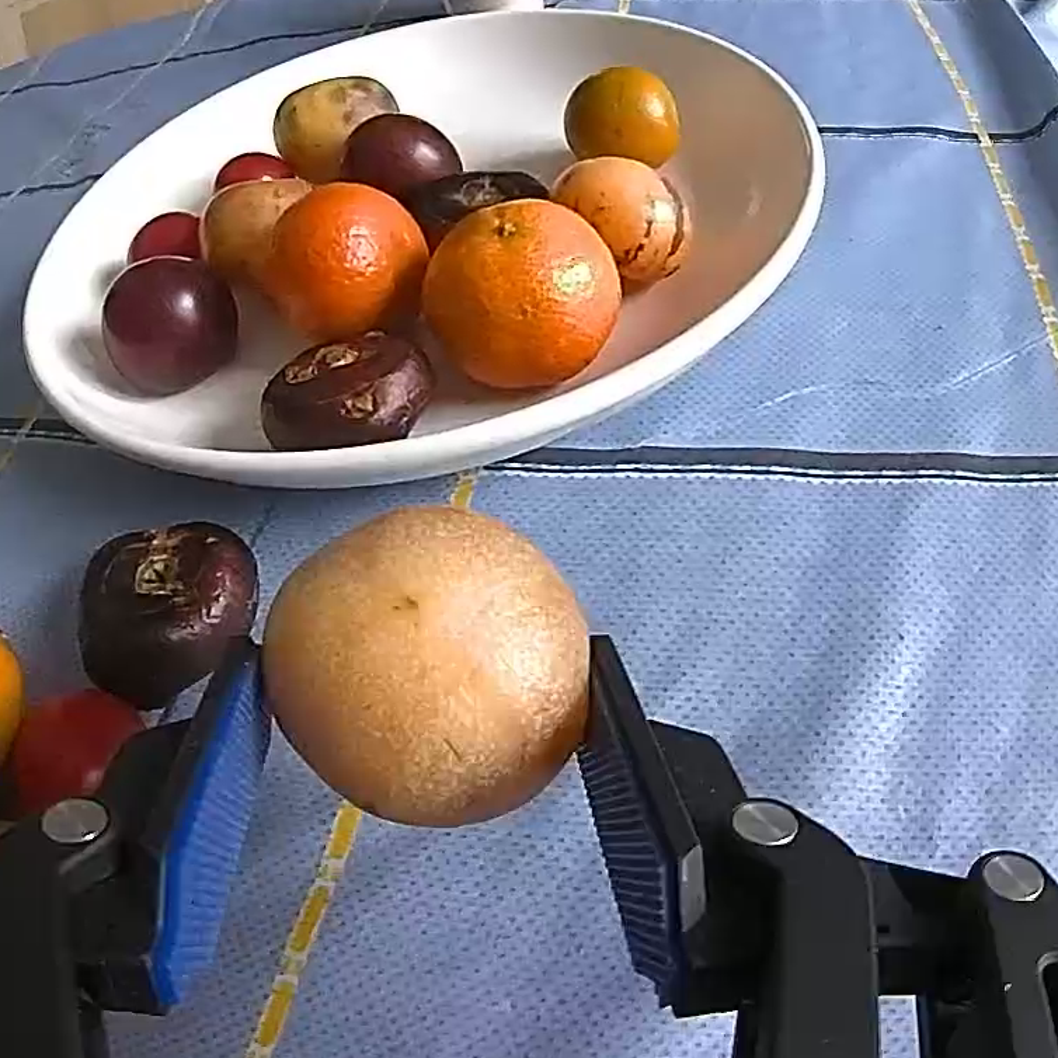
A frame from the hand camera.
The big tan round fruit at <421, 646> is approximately 0.043 m in width.
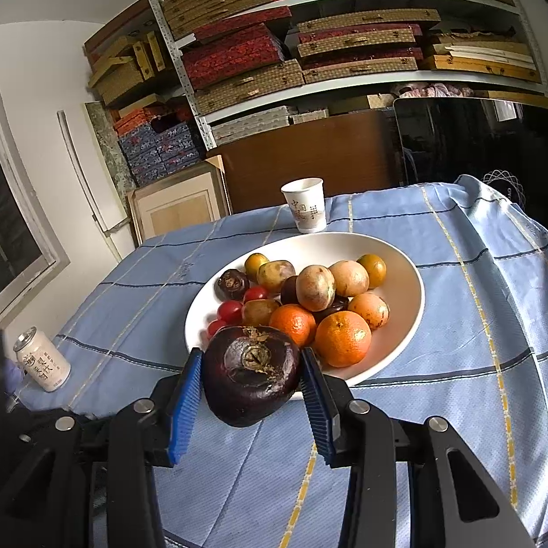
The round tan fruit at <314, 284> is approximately 0.035 m in width.
